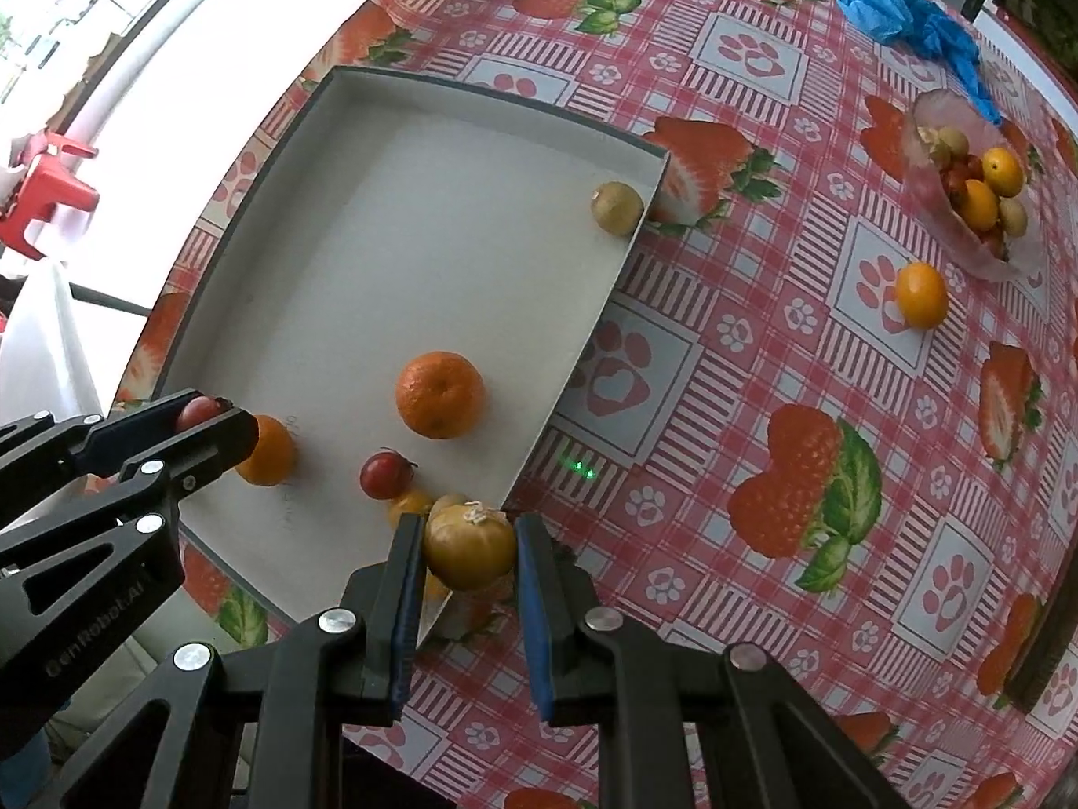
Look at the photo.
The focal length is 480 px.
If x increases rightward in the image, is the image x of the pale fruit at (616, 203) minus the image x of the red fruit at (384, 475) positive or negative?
positive
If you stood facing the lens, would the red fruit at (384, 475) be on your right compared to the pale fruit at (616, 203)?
yes
